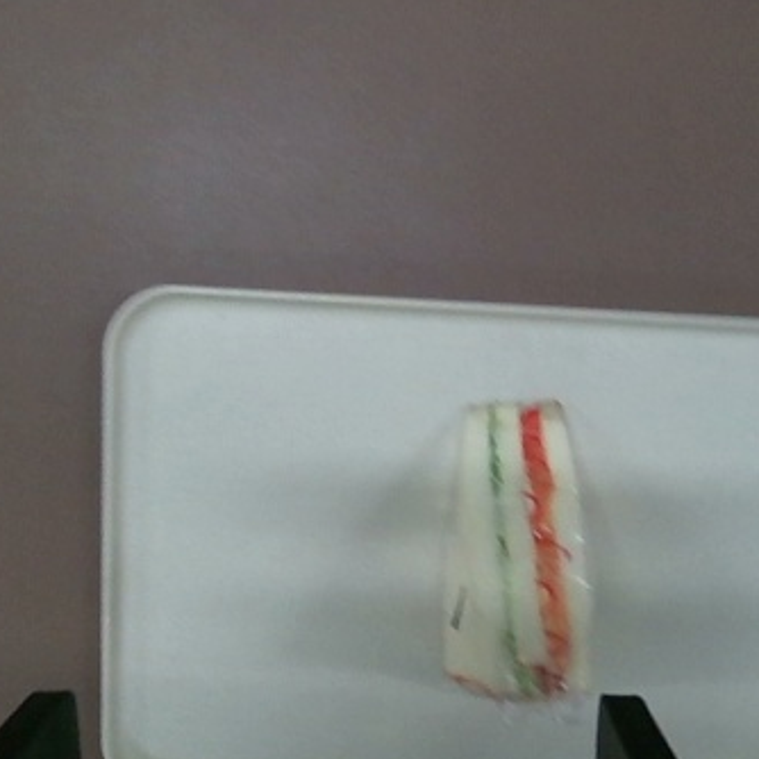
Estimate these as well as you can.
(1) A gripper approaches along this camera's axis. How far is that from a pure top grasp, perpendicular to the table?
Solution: 5°
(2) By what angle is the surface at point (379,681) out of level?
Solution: 0°
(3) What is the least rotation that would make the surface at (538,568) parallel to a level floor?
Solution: 47°
